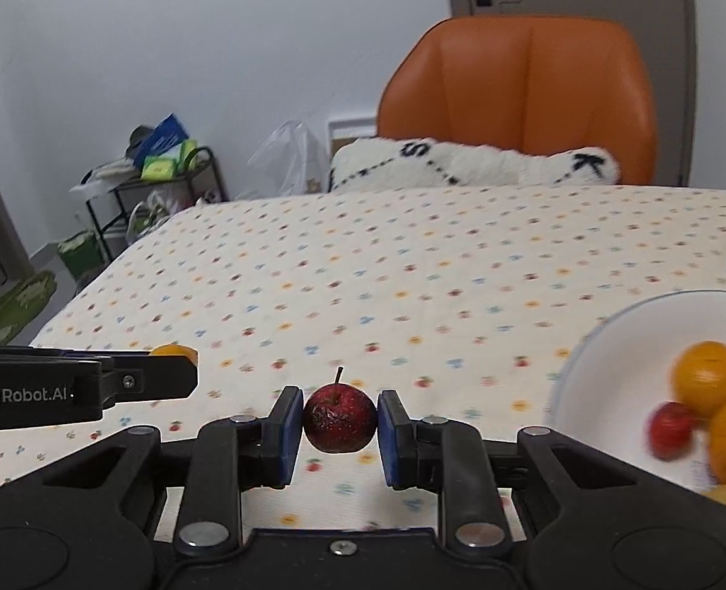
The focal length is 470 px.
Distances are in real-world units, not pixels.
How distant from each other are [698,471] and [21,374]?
257 mm

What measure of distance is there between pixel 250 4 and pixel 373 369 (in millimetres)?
1665

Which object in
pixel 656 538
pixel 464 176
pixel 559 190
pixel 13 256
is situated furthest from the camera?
pixel 13 256

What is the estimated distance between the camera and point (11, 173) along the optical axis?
206.0 cm

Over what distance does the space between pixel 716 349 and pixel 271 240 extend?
0.36m

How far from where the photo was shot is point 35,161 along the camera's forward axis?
203.7 centimetres

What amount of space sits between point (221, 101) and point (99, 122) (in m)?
0.68

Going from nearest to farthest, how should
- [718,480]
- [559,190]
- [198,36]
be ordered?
[718,480] → [559,190] → [198,36]

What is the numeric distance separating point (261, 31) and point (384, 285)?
1558mm

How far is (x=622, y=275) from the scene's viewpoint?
296 millimetres

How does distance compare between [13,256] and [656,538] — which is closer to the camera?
[656,538]

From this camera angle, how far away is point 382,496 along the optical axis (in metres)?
0.20

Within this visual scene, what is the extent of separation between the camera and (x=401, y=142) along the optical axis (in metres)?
0.74

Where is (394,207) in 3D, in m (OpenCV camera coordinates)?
(0.030, -0.082, 0.438)

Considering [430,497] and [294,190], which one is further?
[294,190]

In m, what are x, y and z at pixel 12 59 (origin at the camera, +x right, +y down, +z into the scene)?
(-1.791, -1.212, 1.693)

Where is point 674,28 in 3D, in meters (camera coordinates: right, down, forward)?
(1.078, -0.898, 1.154)

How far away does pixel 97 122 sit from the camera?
1839mm

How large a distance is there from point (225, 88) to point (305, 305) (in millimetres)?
1637

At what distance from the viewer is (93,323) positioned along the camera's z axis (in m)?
0.35

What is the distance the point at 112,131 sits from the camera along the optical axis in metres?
1.85

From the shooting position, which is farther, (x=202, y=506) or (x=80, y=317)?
(x=80, y=317)

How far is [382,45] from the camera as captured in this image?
4.804 ft
